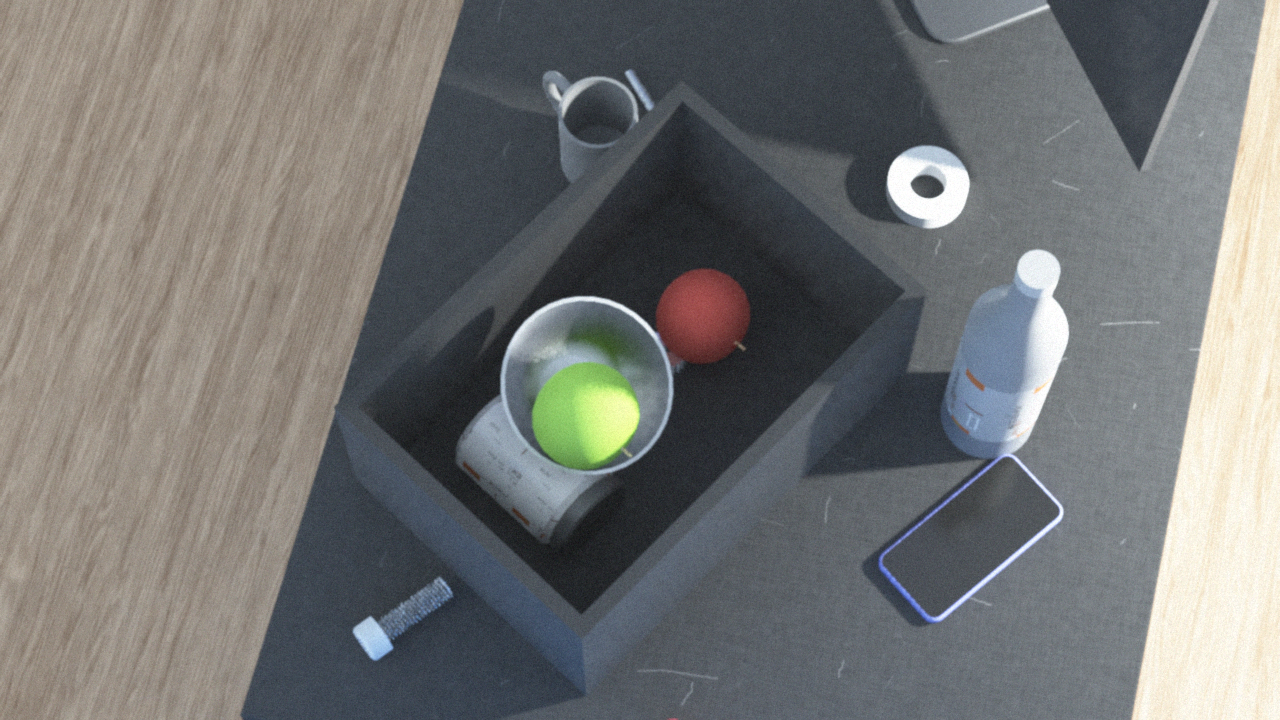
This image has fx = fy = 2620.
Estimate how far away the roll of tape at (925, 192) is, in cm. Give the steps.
Real span ≈ 7.2 cm
Opposite edges: (919, 226), (935, 147)
Span in the image = sqrt((935 - 919)^2 + (226 - 147)^2) = 81 px
Depth = focal length * real span / span in the image = 2620 * 7.2 / 81 = 232.9 cm
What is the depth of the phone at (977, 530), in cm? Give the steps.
Real span ≈ 14.5 cm
Opposite edges: (903, 593), (1037, 481)
Span in the image = sqrt((1037 - 903)^2 + (593 - 481)^2) = 175 px
Depth = focal length * real span / span in the image = 2620 * 14.5 / 175 = 217.1 cm
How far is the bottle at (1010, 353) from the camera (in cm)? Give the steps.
Real span ≈ 7.3 cm
Opposite edges: (962, 337), (1055, 368)
Span in the image = sqrt((1055 - 962)^2 + (368 - 337)^2) = 98 px
Depth = focal length * real span / span in the image = 2620 * 7.3 / 98 = 195.2 cm
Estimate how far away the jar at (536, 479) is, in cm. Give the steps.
Real span ≈ 13.3 cm
Opposite edges: (465, 429), (602, 526)
Span in the image = sqrt((602 - 465)^2 + (526 - 429)^2) = 168 px
Depth = focal length * real span / span in the image = 2620 * 13.3 / 168 = 207.4 cm
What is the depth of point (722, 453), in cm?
213.2
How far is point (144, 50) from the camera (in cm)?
301.1
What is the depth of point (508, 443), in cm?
205.0
